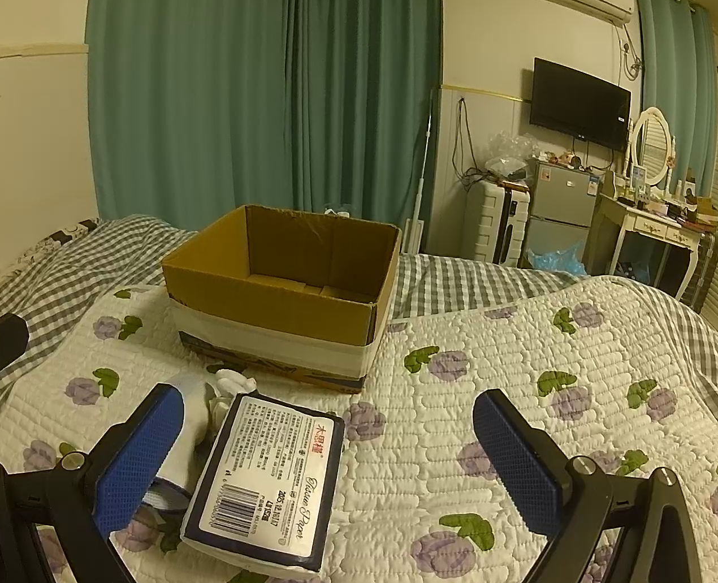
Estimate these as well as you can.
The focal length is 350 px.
Query: Quick one: depth of the tissue pack at pixel (267,483)? I need it in mm. Leave out the unit.
Result: 183
Query: Is the point at (617,365) further away from the camera than the sock at pixel (195,416)? Return a boolean.
Result: true
Query: Is the point at (344,33) located more distant from the camera compared to the point at (267,344)? Return a boolean.
Result: true
Query: Guess how far the point at (102,320) is from the lens. I need it in mm. Leave out the unit.
Result: 375
Query: Is the point at (296,195) more distant from the camera than 3000 mm? Return a boolean.
Result: false
Query: Tell me which of the point at (229,459) and the point at (597,217) is more distant from the lens.
Result: point at (597,217)
